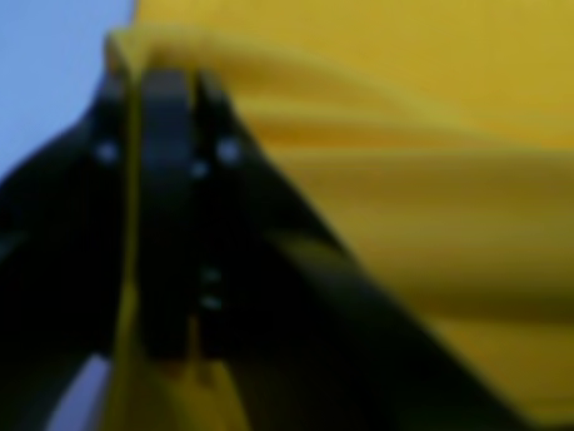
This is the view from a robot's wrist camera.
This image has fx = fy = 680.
How far does pixel 14,30 lie from the point of view of this shot?
[A] 374mm
[B] 217mm
[B] 217mm
Please report the distance between the lens and pixel 469,48.
[A] 287mm
[B] 197mm
[C] 607mm
[D] 417mm
[A] 287mm
What's the spatial distance between pixel 469,48 and pixel 389,326?
[A] 237mm
[B] 112mm
[C] 345mm
[D] 163mm
[A] 237mm
Determine whether pixel 380,186 or pixel 389,326 is closer to the camera.
[A] pixel 380,186
[B] pixel 389,326
[B] pixel 389,326
How far is pixel 230,18 from where the picture was taken?
[A] 251mm
[B] 124mm
[C] 1026mm
[D] 507mm
[A] 251mm
the depth at pixel 564,21?
[A] 3058mm
[B] 656mm
[C] 1416mm
[D] 304mm
[D] 304mm
Pixel 542,6 is how far from the camera?
[A] 514mm
[B] 302mm
[B] 302mm
